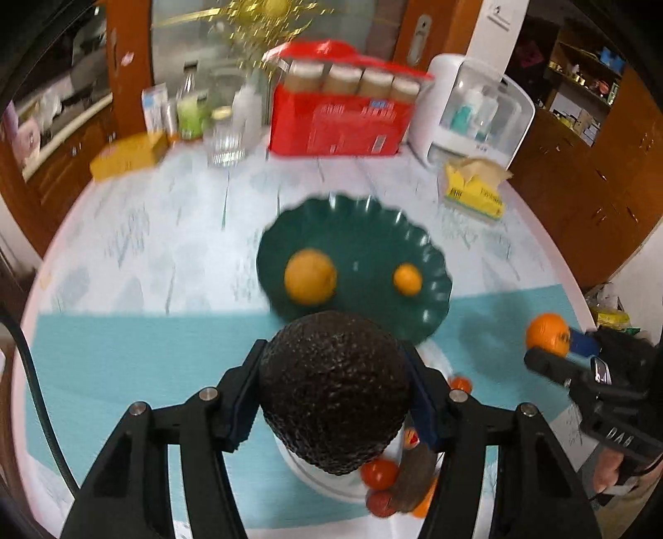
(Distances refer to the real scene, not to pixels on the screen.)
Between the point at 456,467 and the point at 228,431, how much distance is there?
6.4 cm

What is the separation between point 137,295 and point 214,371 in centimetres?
14.6

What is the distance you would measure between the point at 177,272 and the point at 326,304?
0.624 feet

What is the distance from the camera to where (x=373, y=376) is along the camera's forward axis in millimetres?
81

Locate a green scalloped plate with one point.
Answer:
(356,224)

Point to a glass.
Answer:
(226,143)

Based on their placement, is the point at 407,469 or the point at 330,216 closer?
the point at 407,469

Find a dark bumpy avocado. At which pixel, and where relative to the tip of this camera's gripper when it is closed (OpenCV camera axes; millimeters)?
[334,394], offset (2, 1, -56)

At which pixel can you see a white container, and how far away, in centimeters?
(477, 108), 42.8 centimeters

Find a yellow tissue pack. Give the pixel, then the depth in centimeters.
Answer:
(475, 189), 40.4 centimeters

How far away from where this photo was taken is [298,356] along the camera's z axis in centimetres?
7.9

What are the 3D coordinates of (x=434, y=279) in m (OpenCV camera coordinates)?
(0.136, -0.002, 0.312)

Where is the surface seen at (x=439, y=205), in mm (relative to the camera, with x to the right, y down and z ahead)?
(207, -143, 438)

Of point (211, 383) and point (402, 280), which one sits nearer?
point (211, 383)

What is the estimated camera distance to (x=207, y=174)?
39.6 cm

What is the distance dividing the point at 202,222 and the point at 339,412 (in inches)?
13.45

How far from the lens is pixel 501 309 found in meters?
0.32

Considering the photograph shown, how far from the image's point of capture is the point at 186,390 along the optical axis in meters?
0.21

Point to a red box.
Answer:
(340, 120)

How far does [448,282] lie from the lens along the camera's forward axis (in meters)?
0.30

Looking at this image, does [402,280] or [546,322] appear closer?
[546,322]

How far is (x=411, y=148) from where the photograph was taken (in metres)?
0.57

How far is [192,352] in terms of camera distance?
230 mm
